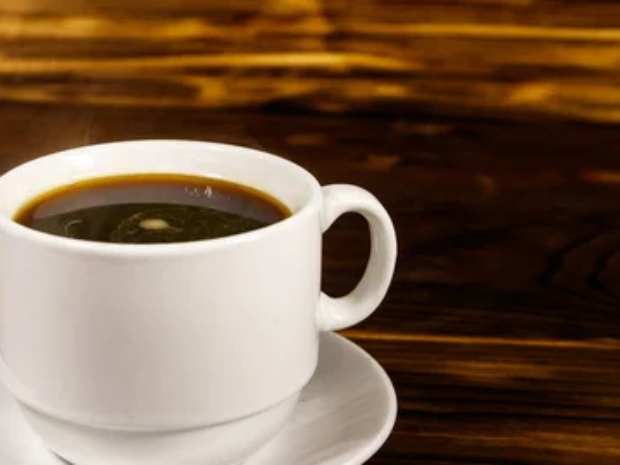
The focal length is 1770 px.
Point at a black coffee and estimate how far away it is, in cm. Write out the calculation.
Position in the image: (150, 209)
Edge pixels: (16, 216), (285, 209)
Apparent size = √((285 - 16)² + (216 - 209)²) = 269 px
True size ≈ 8.1 cm
Depth = focal length · true size / apparent size = 1770 · 8.1 / 269 = 53.3 cm
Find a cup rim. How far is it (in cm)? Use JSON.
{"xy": [148, 250], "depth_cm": 47.0}
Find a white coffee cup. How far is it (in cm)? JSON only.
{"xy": [171, 314], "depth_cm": 47.7}
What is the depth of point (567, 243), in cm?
72.3
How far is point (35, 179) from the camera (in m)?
0.54
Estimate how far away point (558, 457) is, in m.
0.54
